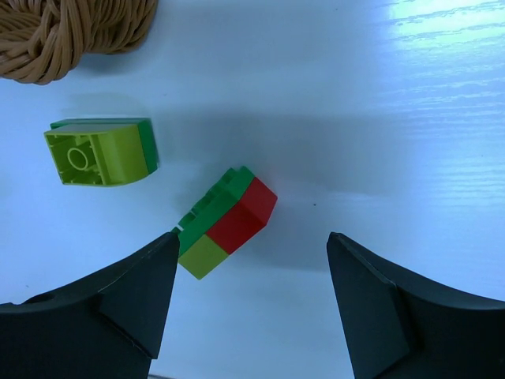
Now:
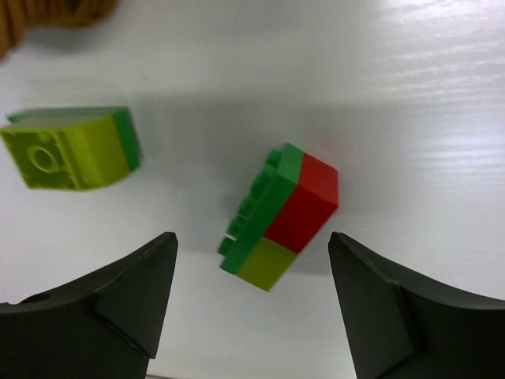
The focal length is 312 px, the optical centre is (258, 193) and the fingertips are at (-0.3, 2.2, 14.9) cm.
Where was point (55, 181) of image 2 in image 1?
[86, 178]
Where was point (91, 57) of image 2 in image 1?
[124, 77]
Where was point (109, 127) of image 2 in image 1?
[133, 133]
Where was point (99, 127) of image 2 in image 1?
[126, 133]
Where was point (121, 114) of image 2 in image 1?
[143, 124]
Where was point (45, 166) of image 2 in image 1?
[78, 164]
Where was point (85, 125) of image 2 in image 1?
[115, 130]
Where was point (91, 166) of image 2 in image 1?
[117, 166]
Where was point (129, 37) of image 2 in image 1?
[155, 62]
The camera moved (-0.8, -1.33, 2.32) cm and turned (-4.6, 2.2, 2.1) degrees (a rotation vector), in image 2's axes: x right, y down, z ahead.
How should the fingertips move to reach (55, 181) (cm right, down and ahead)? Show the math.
Match in image 1: (86, 178)
Lens distortion: small
Corrected for the turn = (86, 178) rotated by (4.6, -2.2, -2.1) degrees = (68, 159)
Disparity in y = 159 − 181 = -22 px
Pixels from centre = 159 − 193 = -34 px
Depth = (focal length × move down − pixels from centre × move ahead) ÷ disparity = (312 × (-1.33) − (-34) × 2.32) ÷ (-22) = (-414.96 − (-78.88)) ÷ (-22) = -336.08 ÷ (-22) = 15.3 cm
Right of the camera = (x − centre x) × depth ÷ focal length = (55 − 258) × 15.3 ÷ 312 = -10.0 cm
Down from the camera = (y − centre y) × depth ÷ focal length = (181 − 193) × 15.3 ÷ 312 = -0.6 cm
From the fingertips = (right, down, depth) − fingertips = (-10.0, -0.6, 15.3) − (-0.3, 2.2, 14.9) = (-9.7, -2.8, 0.4) cm
Would closing now pinch that exact spot? no
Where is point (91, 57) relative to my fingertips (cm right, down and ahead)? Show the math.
Match in image 1: (124, 77)
Lens distortion: small
Corrected for the turn = (124, 77) rotated by (4.6, -2.2, -2.1) degrees = (100, 51)
Disparity in x = 100 − 91 = 9 px, too small to triangulate
Depth ≈ 14.3 cm
Right of the camera = (x − centre x) × depth ÷ focal length = (91 − 258) × 14.3 ÷ 312 = -7.7 cm
Down from the camera = (y − centre y) × depth ÷ focal length = (57 − 193) × 14.3 ÷ 312 = -6.2 cm
From the fingertips = (right, down, depth) − fingertips = (-7.7, -6.2, 14.3) − (-0.3, 2.2, 14.9) = (-7.4, -8.4, -0.6) cm
Would closing now pinch that exact spot? no
